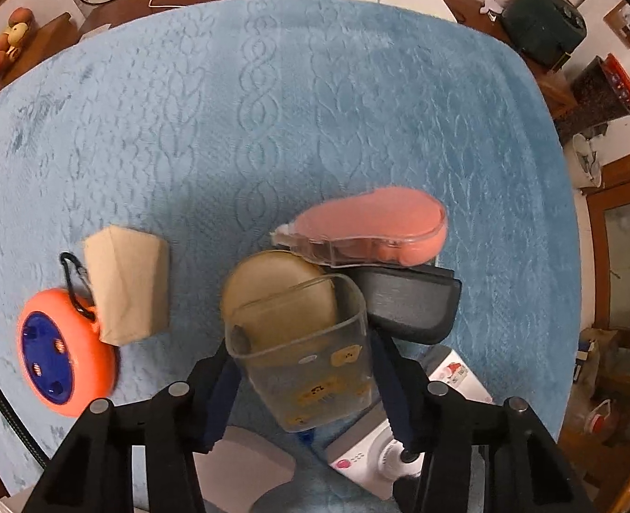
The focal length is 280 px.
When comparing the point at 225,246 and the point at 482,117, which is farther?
the point at 482,117

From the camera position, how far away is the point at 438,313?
124 mm

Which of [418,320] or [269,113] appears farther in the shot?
[269,113]

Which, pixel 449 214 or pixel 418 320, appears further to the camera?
pixel 449 214

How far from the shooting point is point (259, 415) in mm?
134

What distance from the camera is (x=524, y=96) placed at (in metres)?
0.17

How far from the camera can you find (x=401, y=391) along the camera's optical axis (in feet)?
0.25

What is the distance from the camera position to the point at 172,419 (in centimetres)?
6.0

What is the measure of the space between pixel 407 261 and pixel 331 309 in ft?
0.12

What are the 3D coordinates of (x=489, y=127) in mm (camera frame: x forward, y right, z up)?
(160, 125, 92)

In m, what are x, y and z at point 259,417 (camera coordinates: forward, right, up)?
(0.133, -0.029, -0.087)

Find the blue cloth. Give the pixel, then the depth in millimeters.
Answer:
(305,91), 150 millimeters

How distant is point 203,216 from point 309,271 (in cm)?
6.4

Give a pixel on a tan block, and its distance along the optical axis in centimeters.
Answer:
(127, 286), 11.3 centimeters

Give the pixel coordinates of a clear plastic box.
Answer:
[305,359]

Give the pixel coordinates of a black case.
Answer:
(408, 302)

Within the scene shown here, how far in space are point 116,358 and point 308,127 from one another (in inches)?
6.86

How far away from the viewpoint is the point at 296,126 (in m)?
0.15

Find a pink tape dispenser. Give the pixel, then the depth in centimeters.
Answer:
(374, 229), 11.8 centimeters

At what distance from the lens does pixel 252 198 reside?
143 mm

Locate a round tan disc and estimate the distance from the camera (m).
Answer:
(267, 286), 0.124 m

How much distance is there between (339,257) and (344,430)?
0.320ft

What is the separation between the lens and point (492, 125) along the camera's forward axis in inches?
6.30
